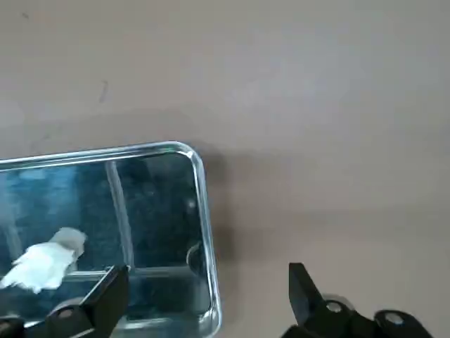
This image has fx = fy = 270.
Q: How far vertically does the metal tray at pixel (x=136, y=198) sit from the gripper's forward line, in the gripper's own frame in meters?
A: A correction of 0.014 m up.
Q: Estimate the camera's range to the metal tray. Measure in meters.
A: Roughly 0.264 m.
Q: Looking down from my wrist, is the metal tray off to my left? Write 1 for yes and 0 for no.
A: 1
